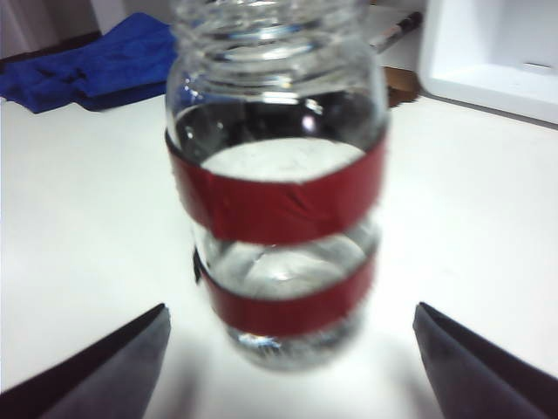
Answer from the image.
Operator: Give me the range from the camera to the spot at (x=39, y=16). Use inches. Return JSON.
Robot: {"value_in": 133.9}
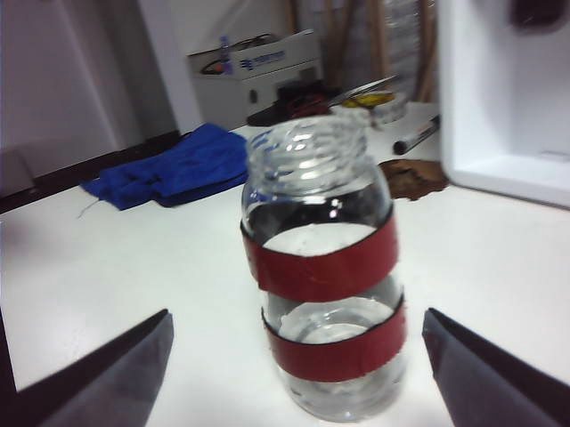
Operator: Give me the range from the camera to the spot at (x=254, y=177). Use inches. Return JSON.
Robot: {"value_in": 6.0}
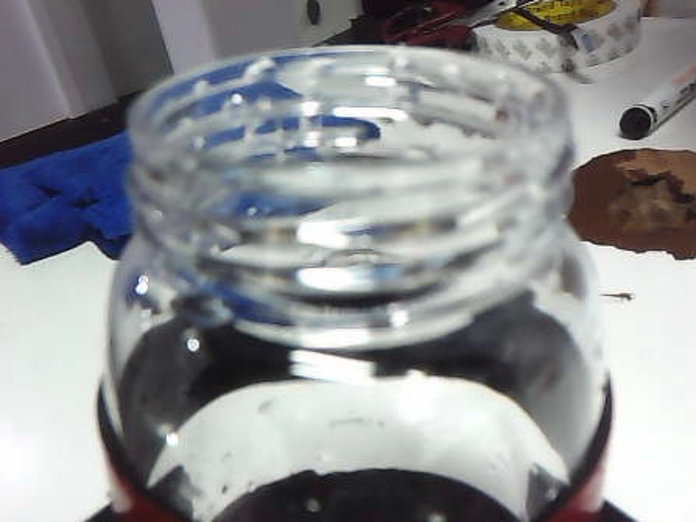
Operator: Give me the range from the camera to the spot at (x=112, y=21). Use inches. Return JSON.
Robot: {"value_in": 153.5}
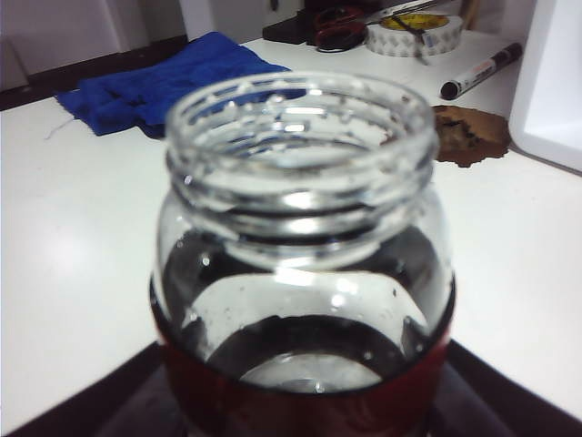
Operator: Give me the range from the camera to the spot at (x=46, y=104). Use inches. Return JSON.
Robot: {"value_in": 18.6}
